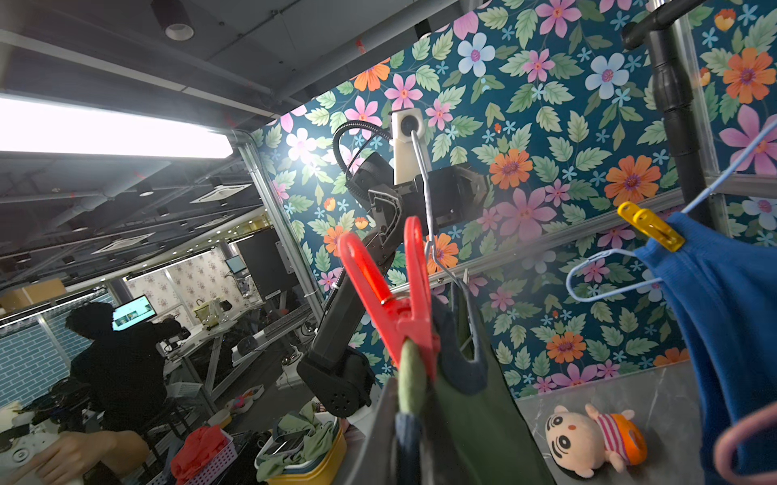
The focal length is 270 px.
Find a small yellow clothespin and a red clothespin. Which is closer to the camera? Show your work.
Small yellow clothespin: at (640, 218), depth ≈ 21.4 cm
Red clothespin: at (392, 307), depth ≈ 9.4 cm
Compare the depths: 9.4 < 21.4
Closer to the camera: red clothespin
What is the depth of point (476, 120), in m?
0.673
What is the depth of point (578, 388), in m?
0.727
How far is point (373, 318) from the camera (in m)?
0.095
